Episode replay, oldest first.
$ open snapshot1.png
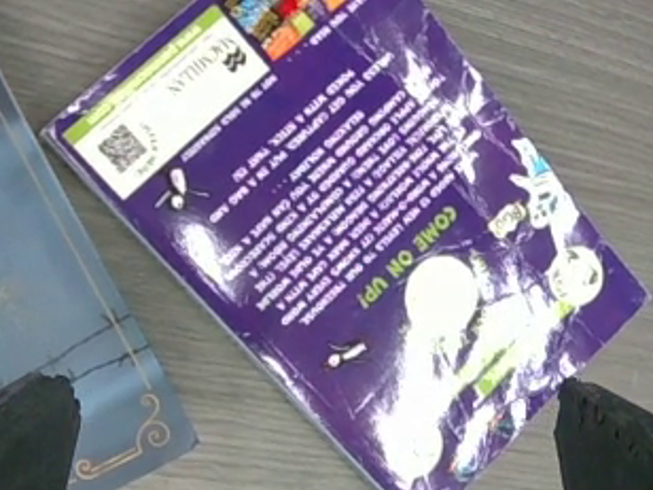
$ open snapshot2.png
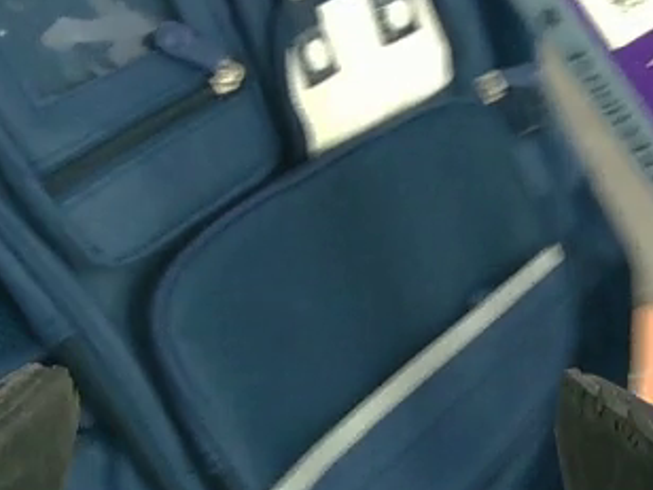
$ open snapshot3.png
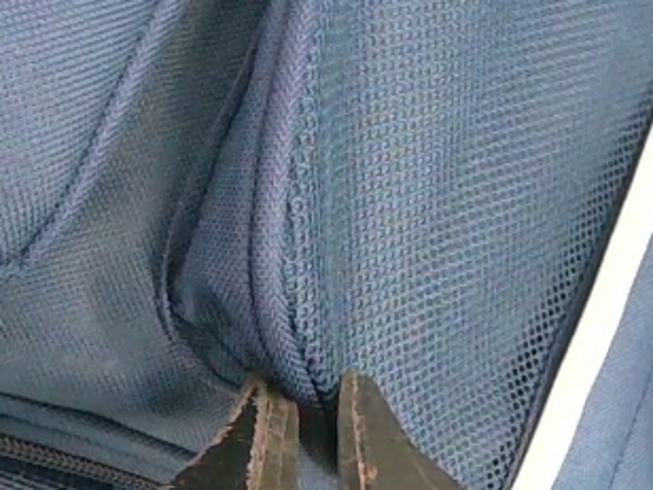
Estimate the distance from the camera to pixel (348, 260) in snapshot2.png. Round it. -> 0.37 metres.
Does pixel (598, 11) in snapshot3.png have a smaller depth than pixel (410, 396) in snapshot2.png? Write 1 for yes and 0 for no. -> 1
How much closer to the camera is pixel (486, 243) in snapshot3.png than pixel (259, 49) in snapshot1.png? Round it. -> 0.13 metres.
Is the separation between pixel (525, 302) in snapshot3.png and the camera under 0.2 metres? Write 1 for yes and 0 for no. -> 1
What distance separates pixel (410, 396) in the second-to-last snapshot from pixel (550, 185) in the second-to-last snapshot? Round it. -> 0.17 metres.
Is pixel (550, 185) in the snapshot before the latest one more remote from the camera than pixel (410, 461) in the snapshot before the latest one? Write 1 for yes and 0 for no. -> 1
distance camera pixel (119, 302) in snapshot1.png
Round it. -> 0.26 metres.
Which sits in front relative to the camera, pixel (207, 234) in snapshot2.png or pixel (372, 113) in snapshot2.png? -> Pixel (207, 234) in snapshot2.png.
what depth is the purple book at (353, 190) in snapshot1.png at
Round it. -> 0.29 metres.
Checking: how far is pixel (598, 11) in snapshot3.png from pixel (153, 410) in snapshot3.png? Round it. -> 0.12 metres.
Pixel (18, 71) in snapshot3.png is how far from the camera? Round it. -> 0.13 metres.
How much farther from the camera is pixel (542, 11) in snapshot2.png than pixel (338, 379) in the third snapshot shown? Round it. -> 0.10 metres.
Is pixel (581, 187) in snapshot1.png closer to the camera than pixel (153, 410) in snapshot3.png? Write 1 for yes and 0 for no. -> 0
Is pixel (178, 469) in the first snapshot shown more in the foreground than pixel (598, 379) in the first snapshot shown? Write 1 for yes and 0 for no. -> 1
